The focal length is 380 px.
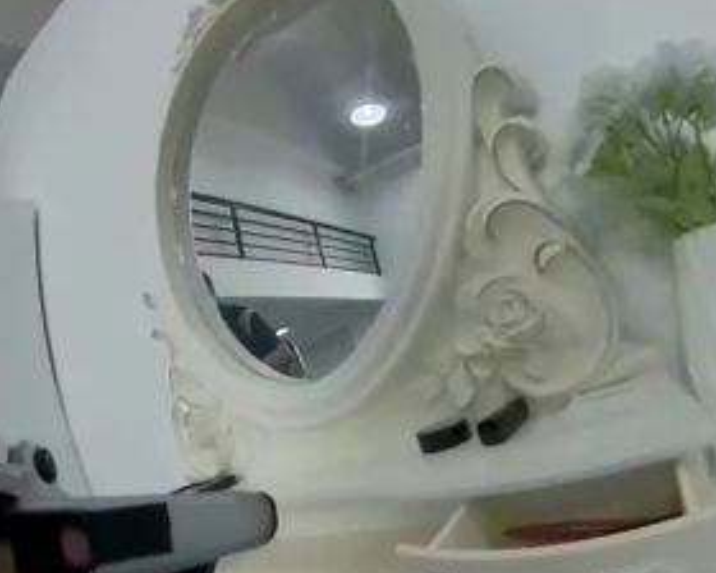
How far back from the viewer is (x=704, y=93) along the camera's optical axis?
0.18m

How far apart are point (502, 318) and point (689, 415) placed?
168mm

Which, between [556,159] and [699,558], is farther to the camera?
[556,159]

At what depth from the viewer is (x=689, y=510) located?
102mm

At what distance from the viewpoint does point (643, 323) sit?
26.8cm

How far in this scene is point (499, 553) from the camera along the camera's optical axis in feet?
0.44

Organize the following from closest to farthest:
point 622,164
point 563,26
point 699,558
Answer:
point 699,558 → point 622,164 → point 563,26

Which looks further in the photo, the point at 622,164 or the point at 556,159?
the point at 556,159

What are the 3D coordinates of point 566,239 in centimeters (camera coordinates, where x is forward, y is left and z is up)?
(29.0, -16.5, 4.6)

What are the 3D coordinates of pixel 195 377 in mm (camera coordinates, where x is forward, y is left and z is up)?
(585, 241, -120)

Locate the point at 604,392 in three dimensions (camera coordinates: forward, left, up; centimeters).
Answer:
(24.6, -18.6, -7.8)

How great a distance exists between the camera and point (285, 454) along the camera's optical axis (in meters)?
0.49

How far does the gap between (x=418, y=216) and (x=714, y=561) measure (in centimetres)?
34.5

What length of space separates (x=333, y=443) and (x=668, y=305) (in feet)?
1.27

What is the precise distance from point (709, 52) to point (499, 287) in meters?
0.23

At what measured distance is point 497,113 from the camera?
33.3 centimetres

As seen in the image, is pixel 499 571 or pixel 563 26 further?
pixel 563 26

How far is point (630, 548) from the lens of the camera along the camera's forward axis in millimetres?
99

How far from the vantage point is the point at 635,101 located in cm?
20.8

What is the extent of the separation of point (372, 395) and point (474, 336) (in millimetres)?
126

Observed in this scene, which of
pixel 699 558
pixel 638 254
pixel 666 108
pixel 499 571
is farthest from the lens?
pixel 638 254

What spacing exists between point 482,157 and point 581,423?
248 mm

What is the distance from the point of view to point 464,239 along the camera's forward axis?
345mm
